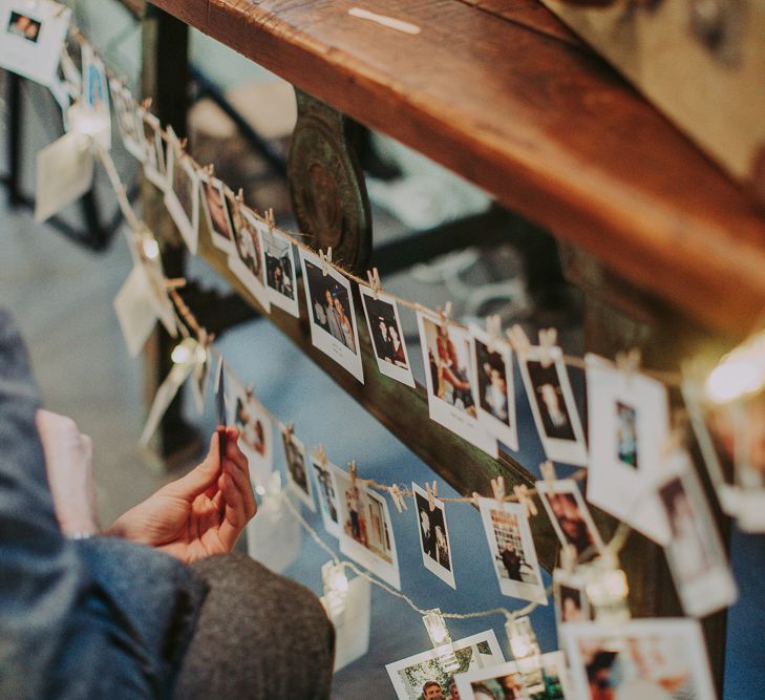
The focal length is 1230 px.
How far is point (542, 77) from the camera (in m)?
0.851
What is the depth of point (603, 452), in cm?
82.3
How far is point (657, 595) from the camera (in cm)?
91.2
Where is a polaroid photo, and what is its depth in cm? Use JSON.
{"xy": [627, 445], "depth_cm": 80.8}
